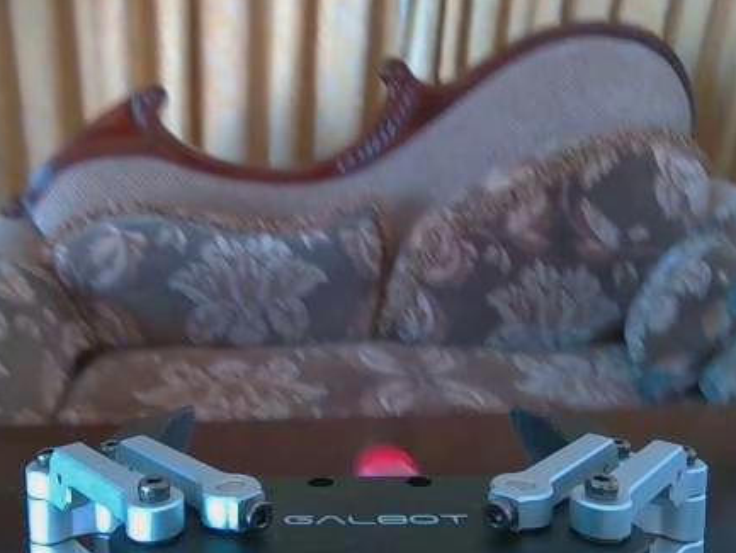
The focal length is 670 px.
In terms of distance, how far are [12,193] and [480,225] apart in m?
1.47

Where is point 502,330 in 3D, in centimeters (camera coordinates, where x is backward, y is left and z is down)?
(-145.5, -28.3, 11.5)

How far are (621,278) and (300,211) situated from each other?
2.364 ft

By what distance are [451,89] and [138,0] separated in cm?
96.0

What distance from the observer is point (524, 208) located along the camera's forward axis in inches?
57.66

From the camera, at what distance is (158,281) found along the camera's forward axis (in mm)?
1314

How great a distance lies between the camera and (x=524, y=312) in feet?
4.79

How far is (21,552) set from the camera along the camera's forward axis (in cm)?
35.0

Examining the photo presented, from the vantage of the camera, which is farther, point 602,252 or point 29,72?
point 29,72

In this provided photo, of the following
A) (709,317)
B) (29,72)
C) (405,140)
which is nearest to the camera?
(709,317)

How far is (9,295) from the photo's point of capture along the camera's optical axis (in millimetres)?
1165

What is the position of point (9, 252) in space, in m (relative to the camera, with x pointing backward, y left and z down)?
(-1.295, 0.721, -0.048)

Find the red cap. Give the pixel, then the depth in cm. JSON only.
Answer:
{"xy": [379, 460], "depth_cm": 38.8}

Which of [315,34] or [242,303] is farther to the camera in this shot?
[315,34]

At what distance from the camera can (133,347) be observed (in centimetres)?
133.0

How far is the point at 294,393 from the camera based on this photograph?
122.2 centimetres

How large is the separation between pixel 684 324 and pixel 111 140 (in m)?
1.25

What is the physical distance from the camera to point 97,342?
4.335 feet
